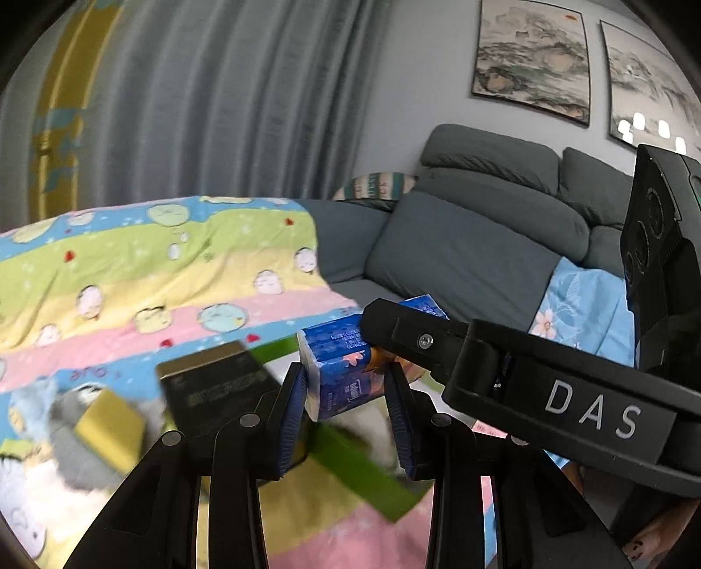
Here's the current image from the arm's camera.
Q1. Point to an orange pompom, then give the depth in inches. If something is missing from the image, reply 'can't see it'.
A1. can't see it

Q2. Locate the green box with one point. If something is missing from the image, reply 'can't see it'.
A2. (364, 473)

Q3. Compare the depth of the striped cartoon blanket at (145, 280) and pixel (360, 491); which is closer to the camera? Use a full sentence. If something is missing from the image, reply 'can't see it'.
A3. Of the striped cartoon blanket at (145, 280) and pixel (360, 491), the lower depth value goes to pixel (360, 491).

